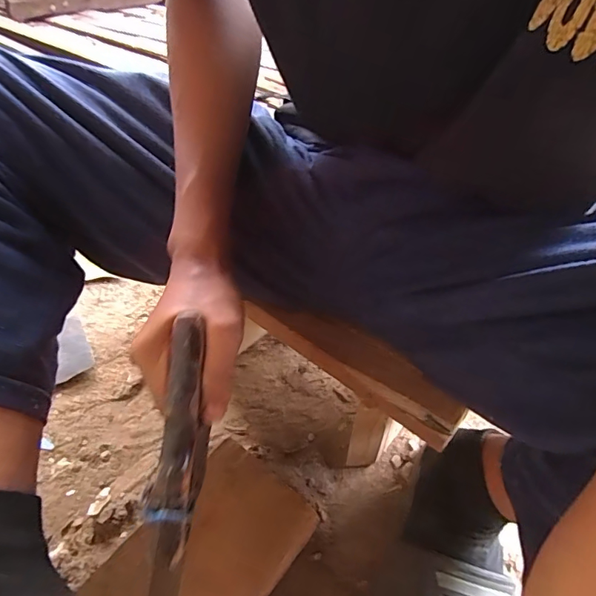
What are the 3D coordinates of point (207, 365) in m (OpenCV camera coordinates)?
(-0.056, 0.042, 0.286)

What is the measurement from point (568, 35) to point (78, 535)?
1.747 feet

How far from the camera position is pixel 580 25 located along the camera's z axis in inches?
5.76

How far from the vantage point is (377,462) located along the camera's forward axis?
1.629ft

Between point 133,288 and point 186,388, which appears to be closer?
point 186,388

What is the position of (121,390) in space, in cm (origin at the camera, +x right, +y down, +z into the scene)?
(-21.9, 11.5, 57.2)

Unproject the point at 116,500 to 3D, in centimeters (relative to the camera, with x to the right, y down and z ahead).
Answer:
(-18.5, 20.5, 46.7)

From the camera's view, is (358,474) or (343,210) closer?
(343,210)

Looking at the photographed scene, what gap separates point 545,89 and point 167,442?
0.945ft

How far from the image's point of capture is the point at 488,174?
270mm

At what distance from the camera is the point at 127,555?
371 mm

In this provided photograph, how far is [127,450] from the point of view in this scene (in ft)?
1.692

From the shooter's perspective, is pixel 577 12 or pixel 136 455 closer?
pixel 577 12

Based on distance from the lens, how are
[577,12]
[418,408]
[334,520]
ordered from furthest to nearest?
[334,520] > [418,408] > [577,12]

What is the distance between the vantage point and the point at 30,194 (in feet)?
1.226

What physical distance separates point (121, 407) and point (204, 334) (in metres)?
0.331

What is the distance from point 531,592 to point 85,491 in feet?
1.534

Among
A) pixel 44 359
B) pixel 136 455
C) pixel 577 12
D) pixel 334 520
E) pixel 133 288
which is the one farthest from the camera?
pixel 133 288

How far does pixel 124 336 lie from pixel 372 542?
41.0 cm

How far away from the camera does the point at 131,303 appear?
683 mm

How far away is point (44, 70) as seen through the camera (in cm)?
38.5

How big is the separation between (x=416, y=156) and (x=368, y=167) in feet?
0.124

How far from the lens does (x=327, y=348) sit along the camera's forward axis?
1.425 feet
